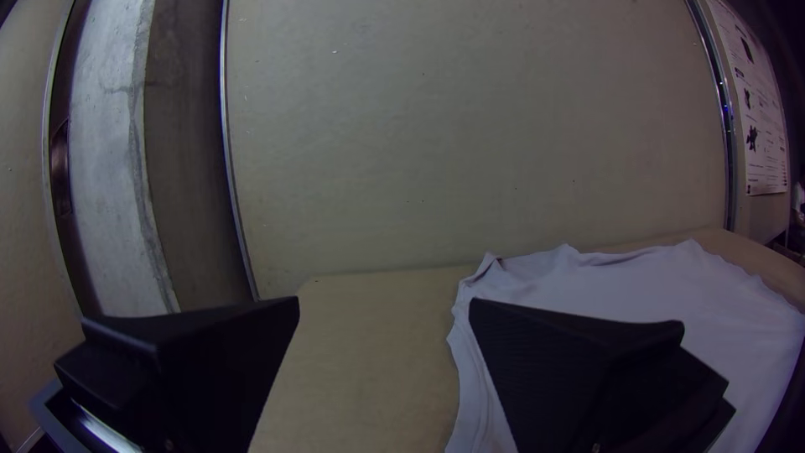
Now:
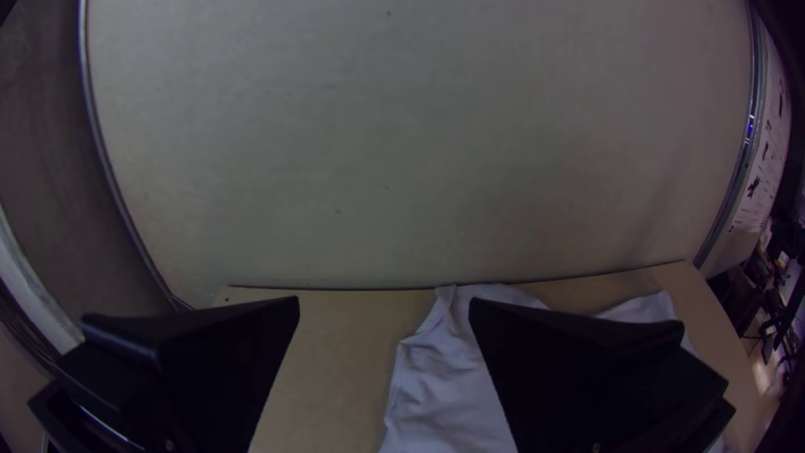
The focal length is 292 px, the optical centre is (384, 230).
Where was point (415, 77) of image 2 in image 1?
[443, 92]
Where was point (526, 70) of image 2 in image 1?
[509, 78]
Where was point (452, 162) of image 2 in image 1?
[477, 143]
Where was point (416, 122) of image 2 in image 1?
[449, 119]
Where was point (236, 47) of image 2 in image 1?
[336, 80]
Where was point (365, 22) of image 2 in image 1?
[410, 64]
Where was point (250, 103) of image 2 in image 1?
[346, 113]
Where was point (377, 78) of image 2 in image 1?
[421, 95]
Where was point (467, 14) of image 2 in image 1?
[465, 52]
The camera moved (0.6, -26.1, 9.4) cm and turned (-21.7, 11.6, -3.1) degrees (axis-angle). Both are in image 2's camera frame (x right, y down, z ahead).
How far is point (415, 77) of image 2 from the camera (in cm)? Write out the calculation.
Match in image 1: (443, 92)
Lens distortion: too large to triangulate
Depth ≈ 29.5 cm
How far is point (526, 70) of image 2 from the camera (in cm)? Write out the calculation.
Match in image 1: (509, 78)
Lens distortion: too large to triangulate
Depth ≈ 28.9 cm
